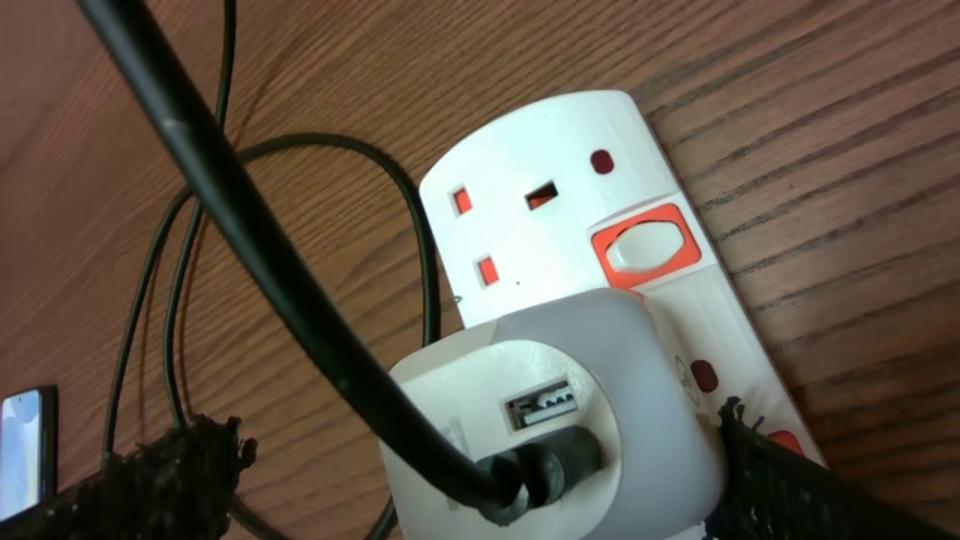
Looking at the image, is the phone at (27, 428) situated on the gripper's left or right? The answer is left.
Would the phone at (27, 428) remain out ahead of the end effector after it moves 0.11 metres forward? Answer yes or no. Yes.
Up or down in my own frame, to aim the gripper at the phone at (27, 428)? You'd move down.
